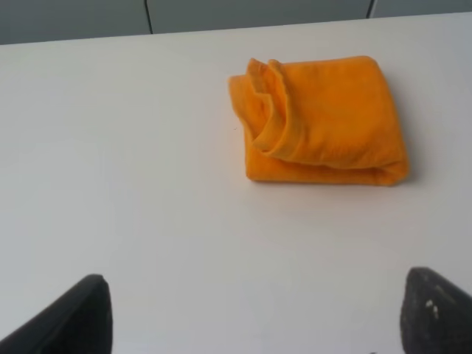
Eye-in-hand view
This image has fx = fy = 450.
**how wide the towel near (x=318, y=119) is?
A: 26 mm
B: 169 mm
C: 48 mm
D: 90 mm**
B

